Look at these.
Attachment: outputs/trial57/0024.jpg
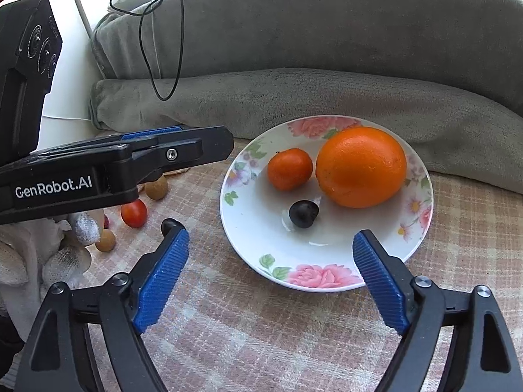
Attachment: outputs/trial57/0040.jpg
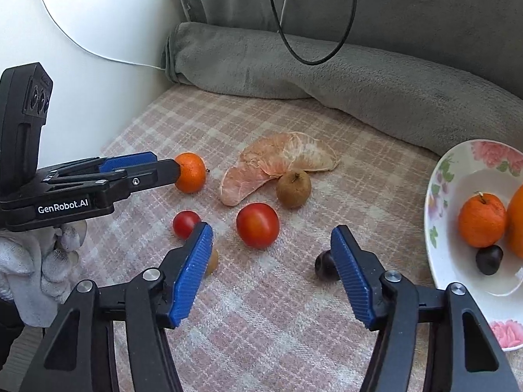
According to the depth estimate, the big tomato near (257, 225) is 0.162 metres from the camera.
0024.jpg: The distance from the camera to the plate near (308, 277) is 0.144 metres.
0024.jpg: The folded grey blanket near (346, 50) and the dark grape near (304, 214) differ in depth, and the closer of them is the dark grape.
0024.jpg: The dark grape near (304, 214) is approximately 0.023 metres in width.
